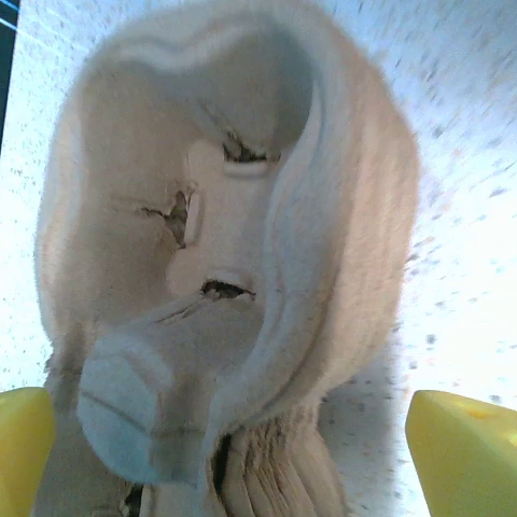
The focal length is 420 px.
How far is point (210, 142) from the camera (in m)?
0.14
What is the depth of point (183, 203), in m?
0.15
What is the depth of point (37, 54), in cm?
34.8
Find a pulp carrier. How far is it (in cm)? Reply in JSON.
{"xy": [223, 238], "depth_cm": 14.4}
